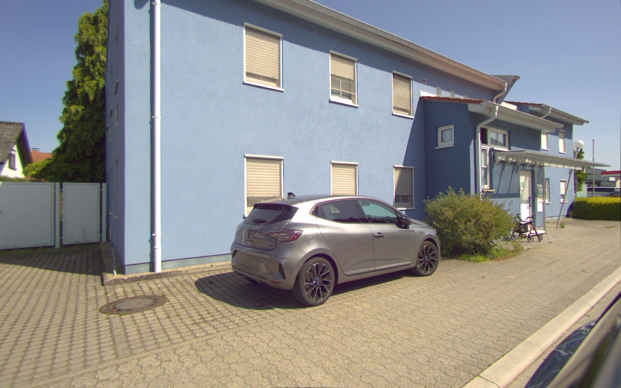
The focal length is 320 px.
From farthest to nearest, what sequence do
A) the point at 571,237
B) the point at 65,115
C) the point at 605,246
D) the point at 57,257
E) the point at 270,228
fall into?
the point at 65,115 > the point at 571,237 > the point at 605,246 > the point at 57,257 > the point at 270,228

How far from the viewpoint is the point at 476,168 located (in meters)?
9.20

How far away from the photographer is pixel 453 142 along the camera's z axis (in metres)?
9.70

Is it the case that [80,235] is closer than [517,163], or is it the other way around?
[80,235]

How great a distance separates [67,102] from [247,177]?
469 inches

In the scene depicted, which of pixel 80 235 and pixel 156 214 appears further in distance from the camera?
pixel 80 235

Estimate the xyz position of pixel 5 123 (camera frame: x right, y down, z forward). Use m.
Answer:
(-19.56, -4.15, 20.88)

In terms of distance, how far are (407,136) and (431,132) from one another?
3.10 feet

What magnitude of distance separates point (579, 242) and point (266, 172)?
30.8ft

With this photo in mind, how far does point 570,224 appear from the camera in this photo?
1450cm

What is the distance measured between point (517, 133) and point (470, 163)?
119 inches

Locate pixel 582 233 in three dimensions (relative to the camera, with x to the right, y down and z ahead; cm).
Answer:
(968, 147, 1125)

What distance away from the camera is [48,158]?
43.4 ft

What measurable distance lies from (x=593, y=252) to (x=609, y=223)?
30.6 ft

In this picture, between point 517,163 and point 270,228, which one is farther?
point 517,163

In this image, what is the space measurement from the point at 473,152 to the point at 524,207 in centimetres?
392

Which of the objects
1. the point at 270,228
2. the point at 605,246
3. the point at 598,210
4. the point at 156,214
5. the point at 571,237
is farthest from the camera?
the point at 598,210

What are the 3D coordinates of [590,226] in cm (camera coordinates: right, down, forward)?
(1200, 147, 1357)

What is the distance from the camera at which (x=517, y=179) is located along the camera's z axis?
1067 centimetres

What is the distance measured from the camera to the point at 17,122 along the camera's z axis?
21207 mm

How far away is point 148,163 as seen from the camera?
228 inches

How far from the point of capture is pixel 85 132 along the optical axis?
12593mm

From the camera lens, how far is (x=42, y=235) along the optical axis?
30.5ft
